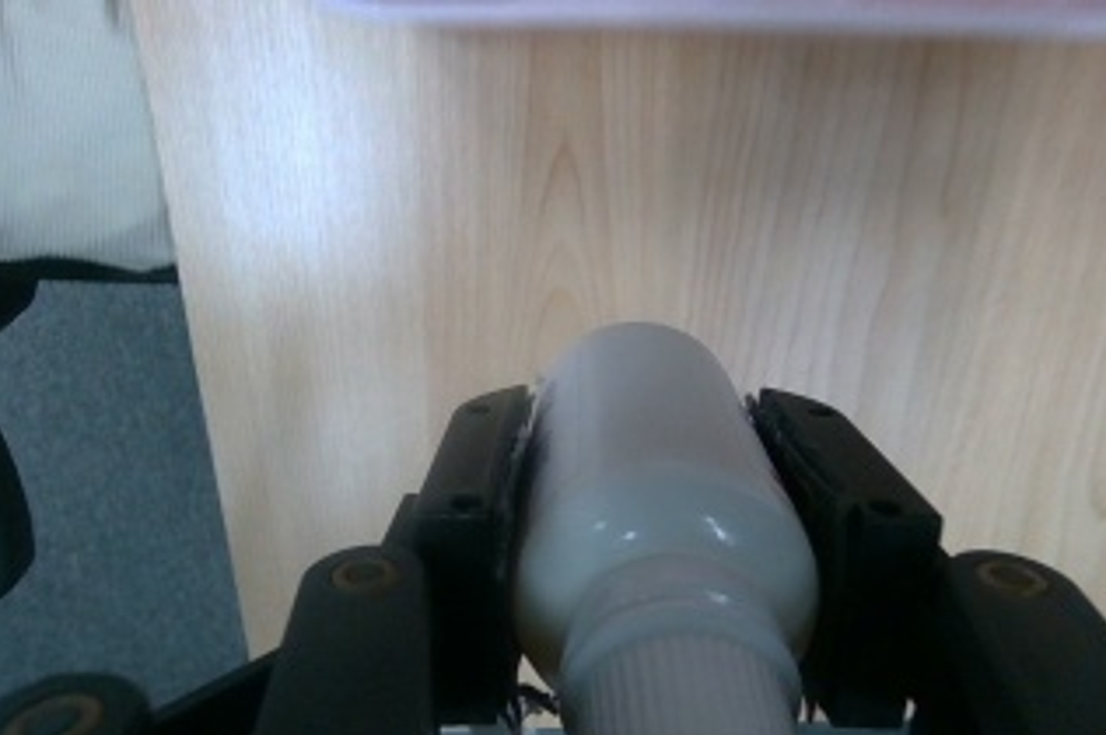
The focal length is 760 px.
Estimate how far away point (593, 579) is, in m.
0.072
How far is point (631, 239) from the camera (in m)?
0.253
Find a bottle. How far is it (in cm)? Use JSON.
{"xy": [666, 575], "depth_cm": 6.9}
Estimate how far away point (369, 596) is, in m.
0.069
